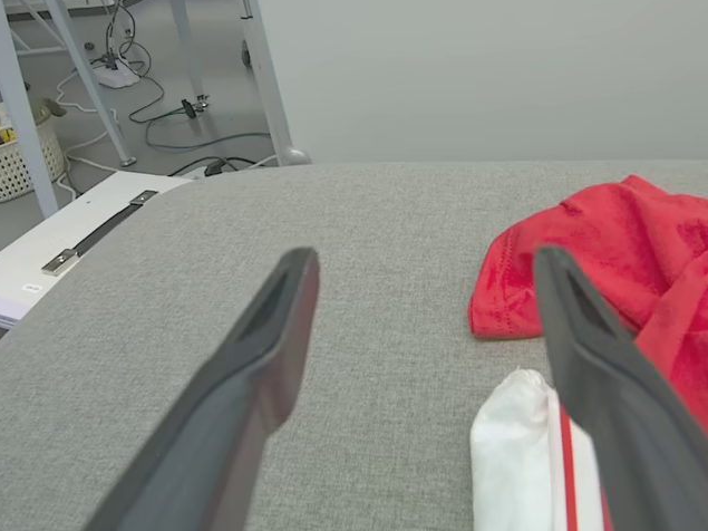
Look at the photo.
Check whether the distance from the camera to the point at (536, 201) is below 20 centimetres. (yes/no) no
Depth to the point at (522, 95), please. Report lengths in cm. 61.1 centimetres
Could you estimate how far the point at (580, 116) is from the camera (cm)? 60.6 centimetres
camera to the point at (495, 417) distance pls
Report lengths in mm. 224 millimetres
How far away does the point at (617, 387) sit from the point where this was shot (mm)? 71 millimetres
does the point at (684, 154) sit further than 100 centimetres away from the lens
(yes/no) no
